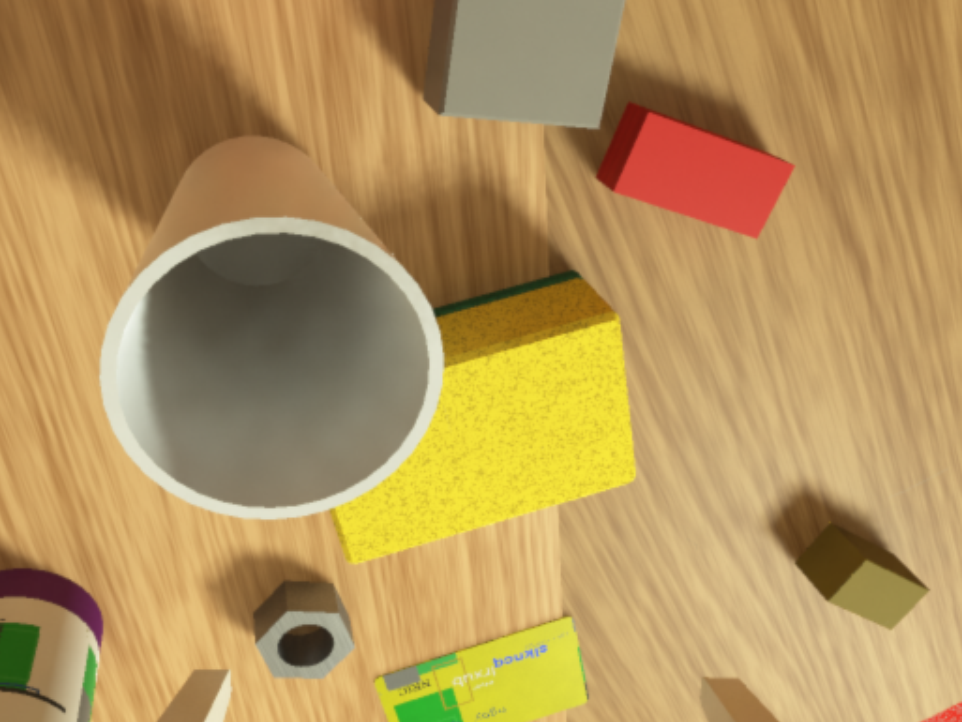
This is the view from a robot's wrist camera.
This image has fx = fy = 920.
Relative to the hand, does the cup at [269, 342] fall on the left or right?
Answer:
Left, I think.
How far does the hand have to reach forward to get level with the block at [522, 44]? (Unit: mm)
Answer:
Approx. 106 mm.
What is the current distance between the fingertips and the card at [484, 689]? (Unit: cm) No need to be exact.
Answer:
I'd put it at 23 cm.
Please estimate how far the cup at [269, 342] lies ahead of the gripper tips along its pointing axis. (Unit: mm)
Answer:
Looks like 97 mm.
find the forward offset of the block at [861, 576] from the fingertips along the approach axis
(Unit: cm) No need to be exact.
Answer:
Something like 19 cm.
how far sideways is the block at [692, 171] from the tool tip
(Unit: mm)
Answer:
Looks like 74 mm right.
